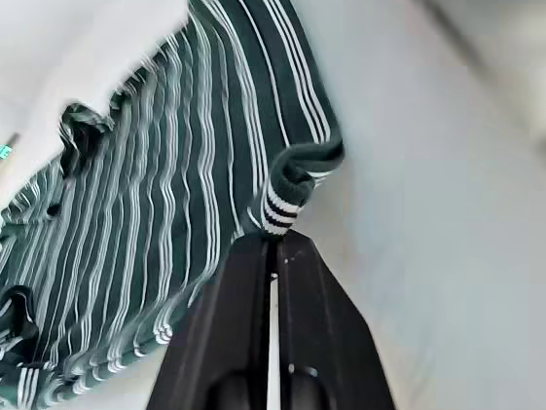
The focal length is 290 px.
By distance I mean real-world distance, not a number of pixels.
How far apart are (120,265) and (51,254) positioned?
168 mm

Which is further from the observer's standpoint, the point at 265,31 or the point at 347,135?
the point at 265,31

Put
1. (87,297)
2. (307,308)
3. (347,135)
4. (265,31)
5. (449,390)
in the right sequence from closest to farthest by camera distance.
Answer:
(307,308), (449,390), (347,135), (265,31), (87,297)

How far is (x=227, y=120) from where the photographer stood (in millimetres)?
171

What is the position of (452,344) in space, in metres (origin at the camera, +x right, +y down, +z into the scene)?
(0.057, 0.044, 0.090)

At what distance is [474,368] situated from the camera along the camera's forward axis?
0.09 m

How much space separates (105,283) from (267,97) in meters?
0.18

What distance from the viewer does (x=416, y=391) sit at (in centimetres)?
8.9

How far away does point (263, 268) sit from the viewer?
6.9 cm

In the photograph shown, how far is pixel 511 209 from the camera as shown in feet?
0.32

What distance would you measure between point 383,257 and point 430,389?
4.4cm

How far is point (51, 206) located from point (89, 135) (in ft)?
0.34

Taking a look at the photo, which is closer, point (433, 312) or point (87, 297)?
point (433, 312)

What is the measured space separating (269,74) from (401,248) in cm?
11.5

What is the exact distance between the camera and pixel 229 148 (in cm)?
16.0

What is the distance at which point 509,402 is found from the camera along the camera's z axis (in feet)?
0.25

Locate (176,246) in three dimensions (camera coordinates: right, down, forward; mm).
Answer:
(-58, 25, 178)

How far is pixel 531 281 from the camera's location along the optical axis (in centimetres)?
8.6

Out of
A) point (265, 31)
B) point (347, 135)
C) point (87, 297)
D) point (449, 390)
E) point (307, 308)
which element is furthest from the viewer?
point (87, 297)

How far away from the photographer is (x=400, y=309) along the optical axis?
100 mm

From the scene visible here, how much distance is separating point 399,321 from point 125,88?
0.41 metres

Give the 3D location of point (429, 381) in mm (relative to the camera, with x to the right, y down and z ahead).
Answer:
(50, 56, 89)

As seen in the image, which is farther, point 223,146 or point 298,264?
point 223,146
